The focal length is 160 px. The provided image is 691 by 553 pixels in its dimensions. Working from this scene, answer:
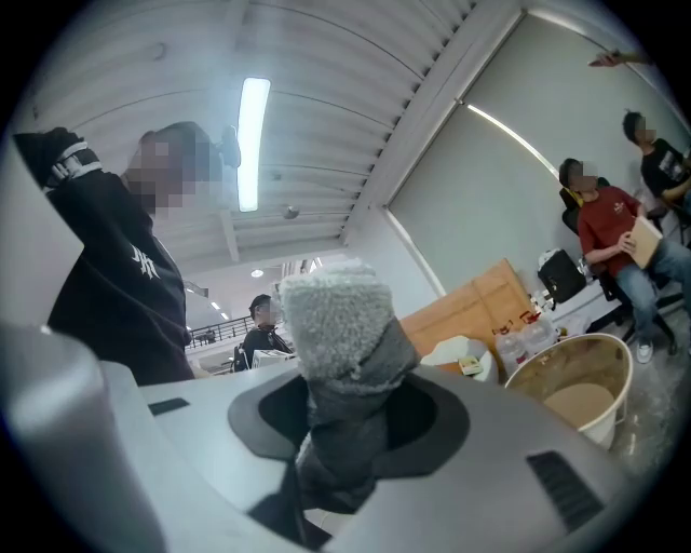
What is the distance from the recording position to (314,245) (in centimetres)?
295.4

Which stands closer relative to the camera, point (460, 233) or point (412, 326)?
point (460, 233)

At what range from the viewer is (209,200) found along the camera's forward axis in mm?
1422

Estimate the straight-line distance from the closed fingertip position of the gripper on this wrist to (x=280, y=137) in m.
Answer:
1.999

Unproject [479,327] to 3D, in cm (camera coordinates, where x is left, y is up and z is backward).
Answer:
(-135.0, -52.6, -141.3)

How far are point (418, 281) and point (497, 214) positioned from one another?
4.019 ft

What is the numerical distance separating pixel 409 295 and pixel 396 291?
0.239 metres

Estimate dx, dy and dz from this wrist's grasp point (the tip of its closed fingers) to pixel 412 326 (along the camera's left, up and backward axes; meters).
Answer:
(-0.895, -0.648, -2.093)

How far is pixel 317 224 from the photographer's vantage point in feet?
8.837

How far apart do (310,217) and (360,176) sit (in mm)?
987

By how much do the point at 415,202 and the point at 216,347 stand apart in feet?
29.159

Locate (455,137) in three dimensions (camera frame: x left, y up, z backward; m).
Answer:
(-1.252, 1.673, -1.404)

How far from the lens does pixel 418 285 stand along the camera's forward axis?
2.100 meters

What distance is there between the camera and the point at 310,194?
2.108 metres

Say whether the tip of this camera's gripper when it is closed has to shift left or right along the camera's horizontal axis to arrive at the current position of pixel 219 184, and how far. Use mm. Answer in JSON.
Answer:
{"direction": "left", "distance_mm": 1397}

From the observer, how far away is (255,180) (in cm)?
125.5

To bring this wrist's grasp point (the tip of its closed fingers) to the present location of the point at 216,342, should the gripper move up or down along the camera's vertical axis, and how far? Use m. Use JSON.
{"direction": "down", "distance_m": 2.899}

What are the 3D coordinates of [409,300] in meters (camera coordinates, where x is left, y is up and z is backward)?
(-0.844, -0.334, -2.249)

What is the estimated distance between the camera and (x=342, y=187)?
2.235 m

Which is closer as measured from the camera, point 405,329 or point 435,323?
point 435,323

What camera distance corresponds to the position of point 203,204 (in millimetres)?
1415

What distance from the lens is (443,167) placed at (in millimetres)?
1642

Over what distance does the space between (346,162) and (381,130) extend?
0.621m

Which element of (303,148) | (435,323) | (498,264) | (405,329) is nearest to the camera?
(498,264)

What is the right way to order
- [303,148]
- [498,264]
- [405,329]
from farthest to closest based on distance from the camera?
[405,329] → [303,148] → [498,264]

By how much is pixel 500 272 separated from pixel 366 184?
2.115 metres

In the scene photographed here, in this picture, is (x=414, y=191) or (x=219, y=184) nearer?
(x=219, y=184)
